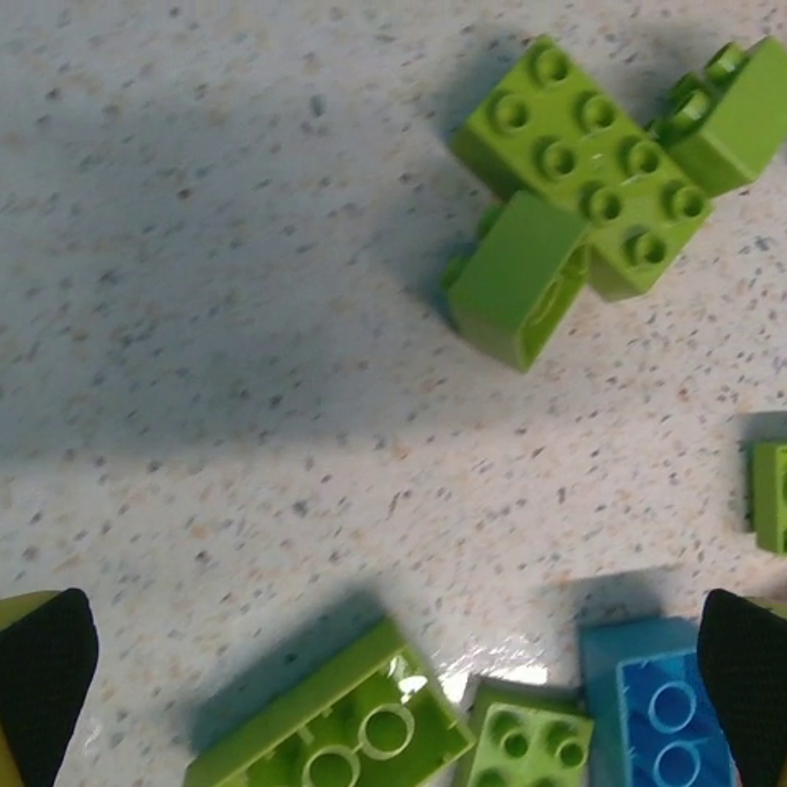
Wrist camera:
- Sideways distance, fingertips to the blue brick near [651, 714]? Round it. Tell me briefly.
- 0.07 meters right, more or less.
- What's the approach-axis offset to the blue brick near [651, 714] from the fingertips? Round it. Tell me briefly.
- Approx. 0.04 meters.
- Should the end effector go left or right so it's aligned with the lime green flat brick near [332, 730]? Answer in a sentence.
- It's left for the lime green flat brick near [332, 730].
- What's the along-axis gap between the gripper tips and the lime green flat brick near [332, 730]? Round it. Tell me briefly.
- 0.03 meters.
- need the TCP aimed at the blue brick near [651, 714], camera frame up or down? Answer in a sentence.
- That's a move down.
